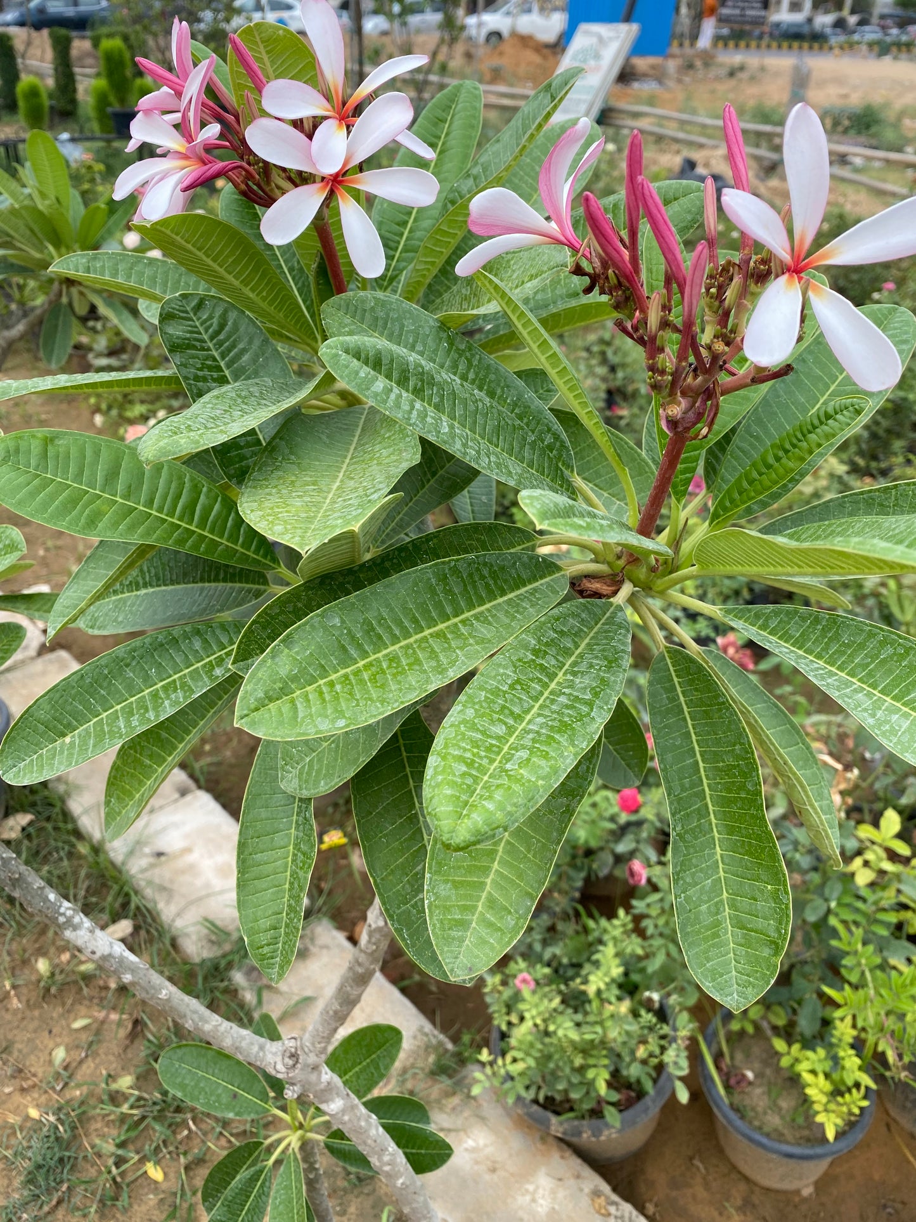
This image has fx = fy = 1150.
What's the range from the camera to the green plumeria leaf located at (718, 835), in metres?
0.729
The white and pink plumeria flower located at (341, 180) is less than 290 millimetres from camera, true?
no
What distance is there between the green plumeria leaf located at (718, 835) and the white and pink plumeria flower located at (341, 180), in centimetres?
46.6
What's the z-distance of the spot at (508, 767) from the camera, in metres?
0.632
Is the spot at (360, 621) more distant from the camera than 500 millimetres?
yes
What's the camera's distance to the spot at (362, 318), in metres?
0.701
